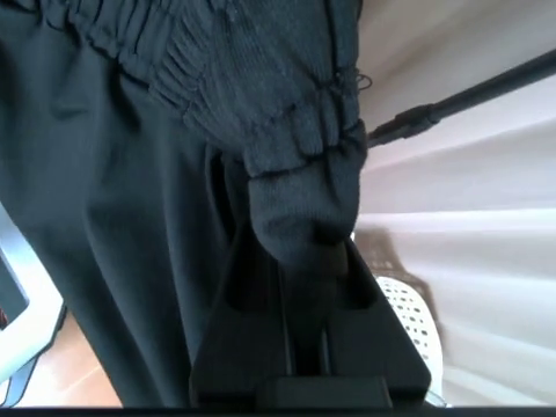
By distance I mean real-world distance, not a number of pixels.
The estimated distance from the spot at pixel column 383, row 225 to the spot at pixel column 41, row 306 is 948 millimeters.
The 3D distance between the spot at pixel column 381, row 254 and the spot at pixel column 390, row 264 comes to 46 millimeters.
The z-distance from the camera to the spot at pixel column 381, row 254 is 1269 millimeters.
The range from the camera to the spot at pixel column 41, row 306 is 779 millimeters.
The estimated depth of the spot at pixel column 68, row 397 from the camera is 997 millimeters.
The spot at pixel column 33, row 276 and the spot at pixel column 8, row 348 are 156 millimeters apart.
